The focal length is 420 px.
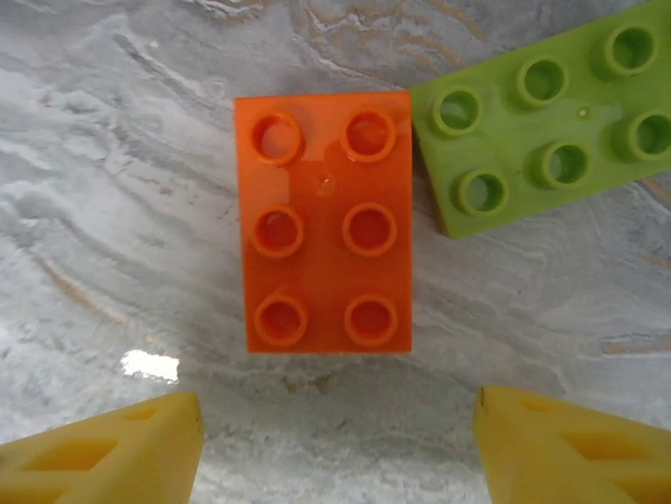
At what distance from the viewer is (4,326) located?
0.10 meters

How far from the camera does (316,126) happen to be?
7.4 centimetres

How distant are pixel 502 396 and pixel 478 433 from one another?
0.01 meters

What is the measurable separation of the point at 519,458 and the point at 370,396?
1.42 inches

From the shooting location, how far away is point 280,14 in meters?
0.09

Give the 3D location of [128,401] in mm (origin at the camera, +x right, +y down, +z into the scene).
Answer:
(-52, 37, 104)

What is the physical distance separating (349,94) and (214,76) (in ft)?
0.12

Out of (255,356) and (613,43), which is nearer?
(613,43)

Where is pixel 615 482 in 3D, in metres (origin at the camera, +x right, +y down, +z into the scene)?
(0.038, 0.031, 0.057)

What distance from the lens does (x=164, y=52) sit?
9.2 cm

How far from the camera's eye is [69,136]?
0.315 ft

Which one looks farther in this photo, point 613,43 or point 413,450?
point 413,450

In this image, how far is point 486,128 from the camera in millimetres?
81

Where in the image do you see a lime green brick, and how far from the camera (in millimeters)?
(549, 114), 80 millimeters

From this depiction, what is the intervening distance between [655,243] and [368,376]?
70 millimetres

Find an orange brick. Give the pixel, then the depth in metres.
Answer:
[322,217], 0.076 metres

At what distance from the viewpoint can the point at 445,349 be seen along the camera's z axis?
0.10 meters

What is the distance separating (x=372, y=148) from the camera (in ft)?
0.24
